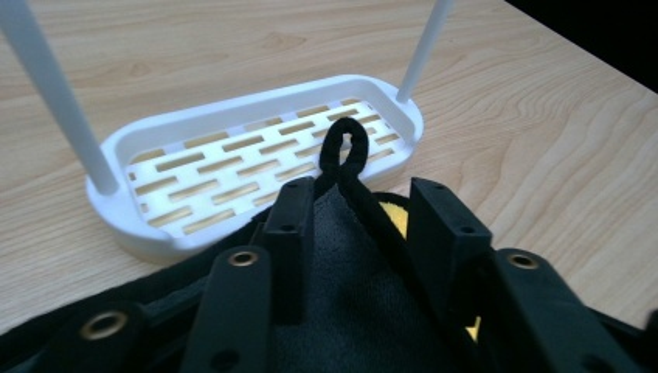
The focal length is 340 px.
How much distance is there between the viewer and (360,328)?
0.397ft

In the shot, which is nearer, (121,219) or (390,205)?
(121,219)

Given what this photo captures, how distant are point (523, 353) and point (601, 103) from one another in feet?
1.107

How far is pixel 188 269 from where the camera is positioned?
0.118 metres

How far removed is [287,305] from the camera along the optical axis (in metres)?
0.077

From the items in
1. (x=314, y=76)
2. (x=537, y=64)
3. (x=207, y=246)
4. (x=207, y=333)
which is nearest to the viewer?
(x=207, y=333)

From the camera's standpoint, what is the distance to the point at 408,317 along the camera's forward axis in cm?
12.4

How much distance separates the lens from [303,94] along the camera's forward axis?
0.192 metres

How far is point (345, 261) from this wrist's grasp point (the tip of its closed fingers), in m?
0.035

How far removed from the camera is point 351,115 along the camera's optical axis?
20.3 cm

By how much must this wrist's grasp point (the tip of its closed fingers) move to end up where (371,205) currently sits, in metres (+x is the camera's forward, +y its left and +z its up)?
(0.032, -0.009, -0.001)

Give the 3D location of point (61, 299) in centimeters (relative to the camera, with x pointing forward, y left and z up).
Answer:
(12.7, 10.2, -4.3)

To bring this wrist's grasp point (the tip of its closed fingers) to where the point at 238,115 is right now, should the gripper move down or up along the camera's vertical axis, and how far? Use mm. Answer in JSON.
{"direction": "up", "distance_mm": 45}

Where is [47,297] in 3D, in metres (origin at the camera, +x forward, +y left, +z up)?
(0.127, 0.107, -0.042)

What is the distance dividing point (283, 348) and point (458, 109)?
0.211m

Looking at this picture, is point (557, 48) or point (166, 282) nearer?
point (166, 282)

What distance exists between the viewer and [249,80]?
0.748 ft

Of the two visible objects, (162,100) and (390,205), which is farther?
(162,100)

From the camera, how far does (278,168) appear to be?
168 mm

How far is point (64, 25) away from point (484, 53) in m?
0.338

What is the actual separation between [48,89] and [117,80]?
0.136 meters

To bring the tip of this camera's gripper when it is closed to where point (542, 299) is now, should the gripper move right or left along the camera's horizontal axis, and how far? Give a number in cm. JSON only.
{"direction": "right", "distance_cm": 2.7}

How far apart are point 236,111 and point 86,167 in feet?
0.251

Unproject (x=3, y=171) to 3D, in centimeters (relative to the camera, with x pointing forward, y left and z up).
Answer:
(15.5, 15.1, 0.7)

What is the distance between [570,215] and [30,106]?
0.315 metres

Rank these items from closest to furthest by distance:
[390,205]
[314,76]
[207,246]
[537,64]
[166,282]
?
[166,282]
[207,246]
[390,205]
[314,76]
[537,64]

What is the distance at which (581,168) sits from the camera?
0.233 metres
